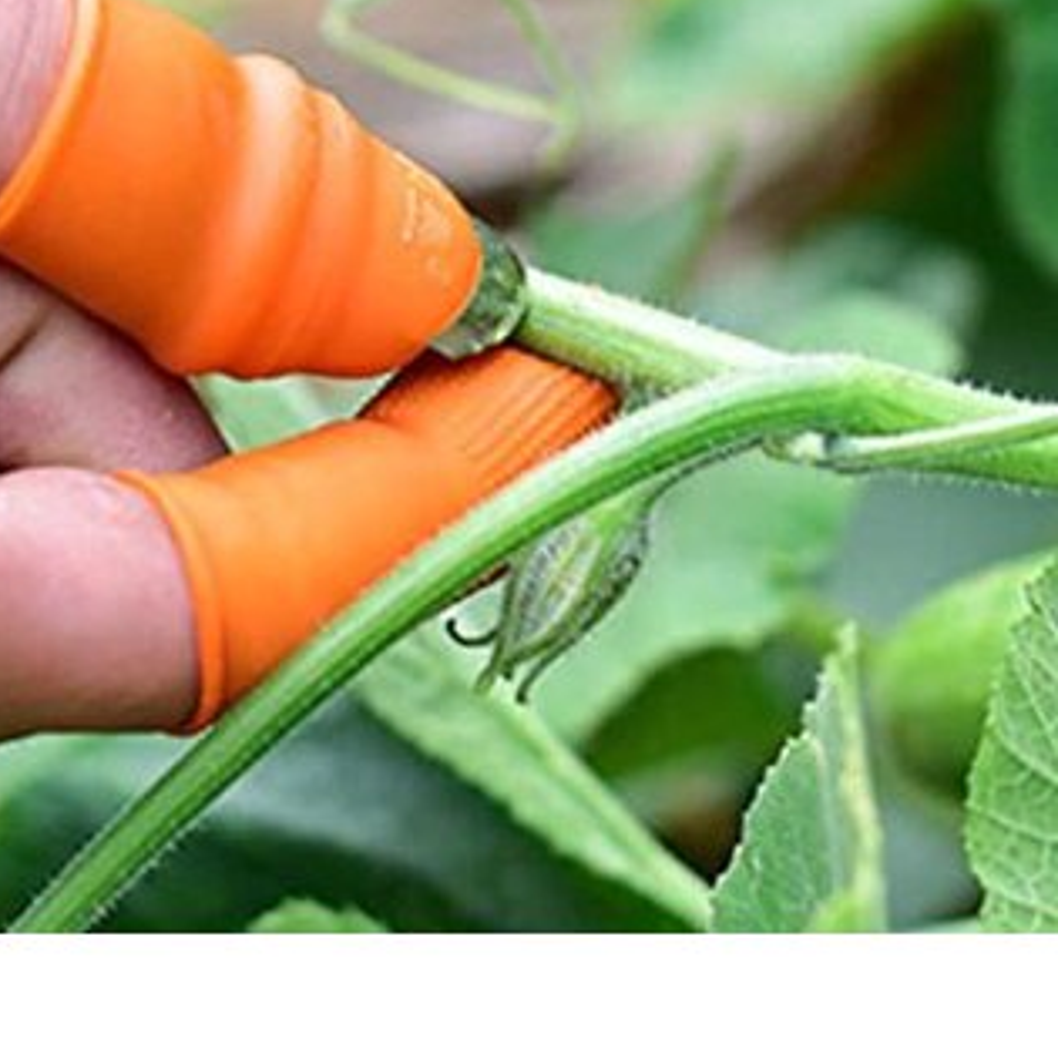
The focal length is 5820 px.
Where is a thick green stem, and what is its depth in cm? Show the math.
Location: (438, 589)
Endpoints: (15, 925), (841, 367)
Size in pixels = sqrt((841 - 15)**2 + (925 - 367)**2) = 997 px
Physical size ~ 8.7 cm
Distance = focal length * physical size / size in pixels = 5820 * 8.7 / 997 = 50.8 cm
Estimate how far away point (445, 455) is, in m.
0.519
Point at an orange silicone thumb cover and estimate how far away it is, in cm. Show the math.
Location: (223, 209)
Endpoints: (41, 122), (458, 310)
Size in pixels = sqrt((458 - 41)**2 + (310 - 122)**2) = 457 px
Physical size ~ 3.9 cm
Distance = focal length * physical size / size in pixels = 5820 * 3.9 / 457 = 49.7 cm
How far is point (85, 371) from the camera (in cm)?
51.2
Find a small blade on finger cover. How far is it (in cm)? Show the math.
Location: (488, 300)
Endpoints: (468, 357), (508, 243)
Size in pixels = sqrt((508 - 468)**2 + (357 - 243)**2) = 121 px
Physical size ~ 1.1 cm
Distance = focal length * physical size / size in pixels = 5820 * 1.1 / 121 = 52.9 cm
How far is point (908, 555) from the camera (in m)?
0.884
